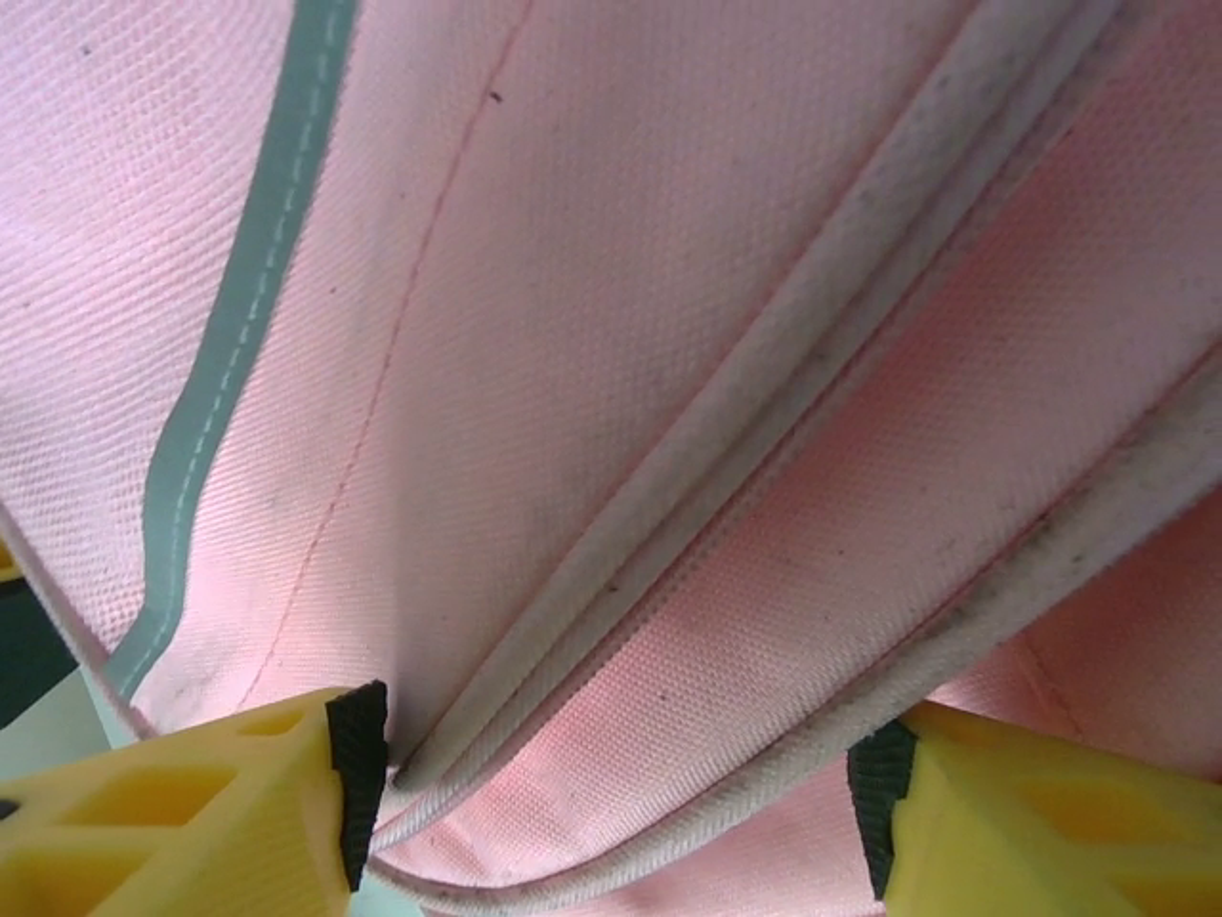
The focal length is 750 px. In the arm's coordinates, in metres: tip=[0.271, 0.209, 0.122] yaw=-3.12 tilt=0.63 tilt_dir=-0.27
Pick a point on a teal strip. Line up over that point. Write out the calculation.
Teal strip: at (149, 639)
Spot straight below the gripper: (618, 726)
Gap right in the image: about -0.086 m
Gap up in the image: about -0.009 m, after correcting for the viewing angle (in raw pixels, the point is above the landing spot)
Image right, in the arm's axes = (cos(yaw), sin(yaw)) = (cos(-3.12), sin(-3.12)) = (-1.000, -0.022)
Image up, in the arm's axes = (-sin(yaw), cos(yaw)) = (0.022, -1.000)
Move = gap right * image right + gap up * image up = -0.086 * (-1.000, -0.022) + (-0.009) * (0.022, -1.000) = (0.086, 0.011) m
Target = tip + move = (0.271, 0.209) + (0.086, 0.011) = (0.357, 0.220) m
Length of the move = sqrt(0.086^2 + 0.011^2) = 0.087 m
Already lined up (within 0.02 m)? 0.087 >= 0.02, so no
